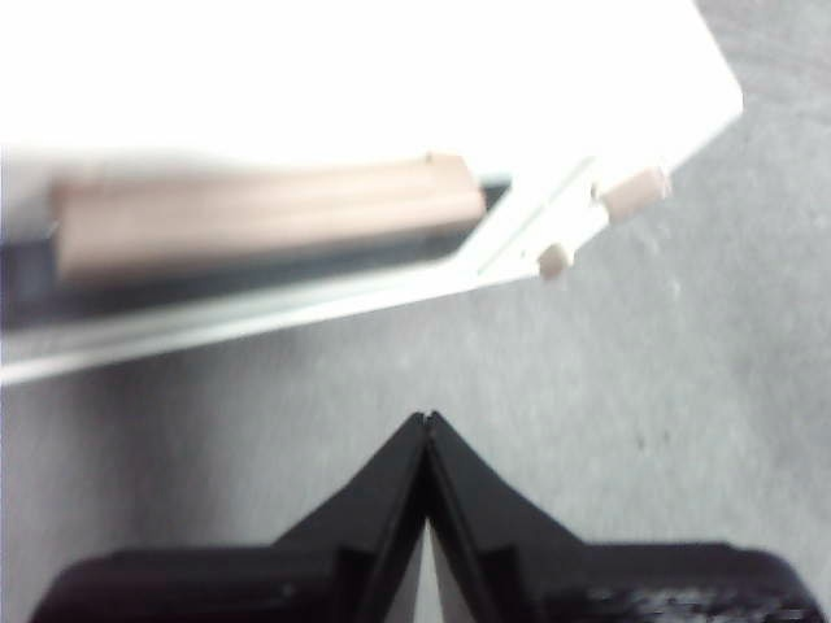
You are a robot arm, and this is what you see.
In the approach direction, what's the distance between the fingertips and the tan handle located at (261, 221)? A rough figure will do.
7cm.
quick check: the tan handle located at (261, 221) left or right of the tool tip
Left.
